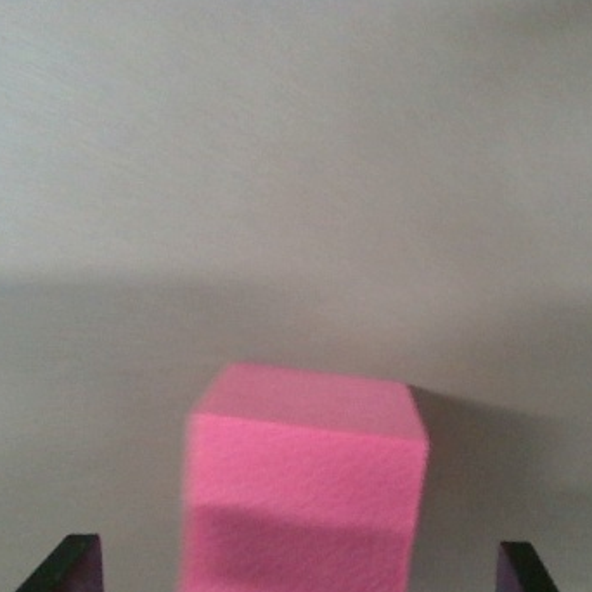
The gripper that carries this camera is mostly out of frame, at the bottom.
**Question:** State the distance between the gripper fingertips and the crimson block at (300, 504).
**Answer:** About 0.017 meters.

